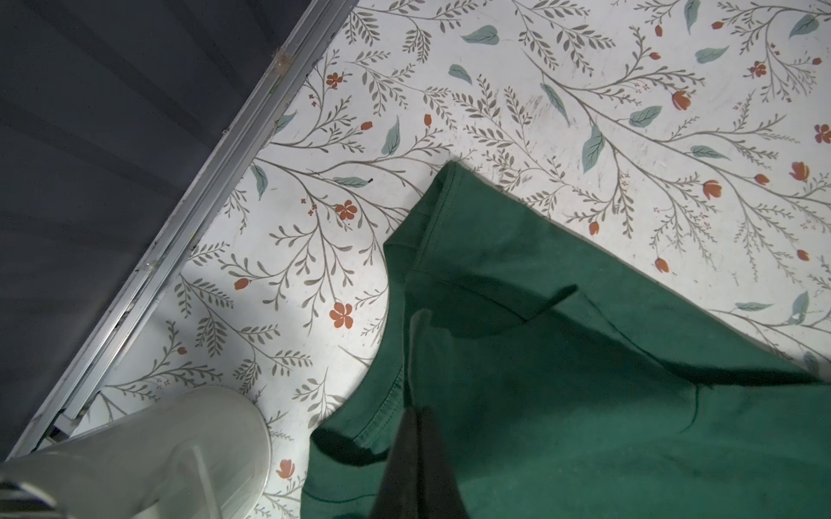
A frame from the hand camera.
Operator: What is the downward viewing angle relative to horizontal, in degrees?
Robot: Roughly 81 degrees
